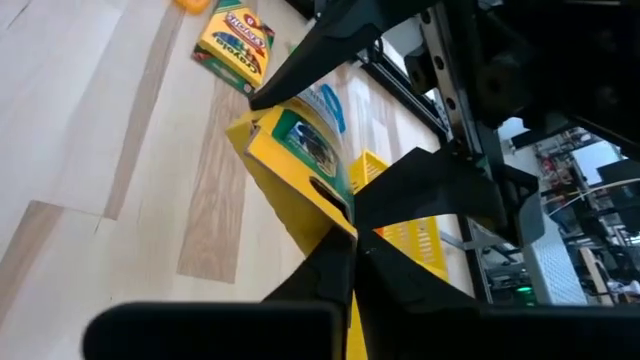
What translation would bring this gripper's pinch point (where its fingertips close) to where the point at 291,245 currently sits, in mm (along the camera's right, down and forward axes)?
(-37, 41, 195)

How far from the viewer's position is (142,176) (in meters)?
0.226

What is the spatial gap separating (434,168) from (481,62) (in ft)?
0.171

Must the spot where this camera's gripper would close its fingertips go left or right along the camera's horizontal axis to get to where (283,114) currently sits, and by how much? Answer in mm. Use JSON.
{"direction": "left", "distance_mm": 23}

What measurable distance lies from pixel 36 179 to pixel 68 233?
0.115 ft

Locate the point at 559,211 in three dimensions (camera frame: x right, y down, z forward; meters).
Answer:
(2.394, 0.301, 3.211)

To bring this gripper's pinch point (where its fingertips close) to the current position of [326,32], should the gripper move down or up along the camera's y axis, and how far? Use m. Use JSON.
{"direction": "up", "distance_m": 0.070}

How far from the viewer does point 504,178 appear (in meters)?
0.158

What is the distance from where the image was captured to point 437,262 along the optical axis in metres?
0.397

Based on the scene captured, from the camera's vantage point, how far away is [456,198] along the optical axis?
0.483ft

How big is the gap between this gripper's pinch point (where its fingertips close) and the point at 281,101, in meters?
0.054

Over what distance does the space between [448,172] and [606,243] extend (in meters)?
3.649

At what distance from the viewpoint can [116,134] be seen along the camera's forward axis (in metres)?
0.223

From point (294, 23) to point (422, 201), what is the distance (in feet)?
1.305

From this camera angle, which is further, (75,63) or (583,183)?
(583,183)

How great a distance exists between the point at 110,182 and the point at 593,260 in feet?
11.360

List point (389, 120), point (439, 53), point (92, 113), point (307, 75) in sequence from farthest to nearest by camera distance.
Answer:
point (389, 120) > point (92, 113) > point (439, 53) > point (307, 75)

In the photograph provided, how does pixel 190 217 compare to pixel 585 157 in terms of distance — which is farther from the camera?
pixel 585 157

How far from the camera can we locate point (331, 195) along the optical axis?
0.097m

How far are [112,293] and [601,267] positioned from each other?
353.0 centimetres

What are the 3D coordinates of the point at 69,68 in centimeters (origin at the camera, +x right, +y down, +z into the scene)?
(-16.8, -7.6, 21.6)

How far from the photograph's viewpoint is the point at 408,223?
1.451 ft

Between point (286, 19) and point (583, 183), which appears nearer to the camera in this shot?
point (286, 19)

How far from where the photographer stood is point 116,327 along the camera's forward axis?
3.6cm

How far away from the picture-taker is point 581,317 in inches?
1.37

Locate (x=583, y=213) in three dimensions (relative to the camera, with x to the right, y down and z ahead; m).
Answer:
(2.475, 0.302, 3.016)

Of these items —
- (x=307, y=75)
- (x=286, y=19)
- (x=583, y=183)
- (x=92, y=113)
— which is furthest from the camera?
(x=583, y=183)
